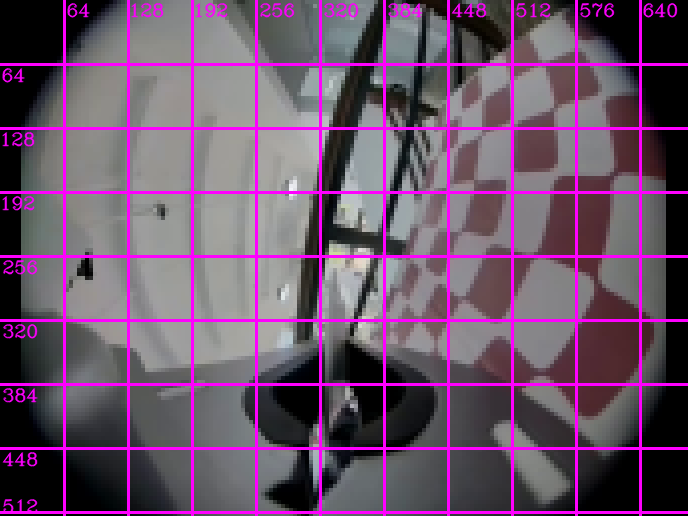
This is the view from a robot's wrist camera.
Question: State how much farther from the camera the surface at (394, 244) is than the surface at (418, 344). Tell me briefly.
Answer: About 20 cm further away.

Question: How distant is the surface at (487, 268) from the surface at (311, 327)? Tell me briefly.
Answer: I'd say 58 cm.

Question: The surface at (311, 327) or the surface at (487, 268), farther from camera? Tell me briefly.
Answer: The surface at (311, 327) is more distant.

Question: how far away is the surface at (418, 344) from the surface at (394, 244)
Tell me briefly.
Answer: 30 cm

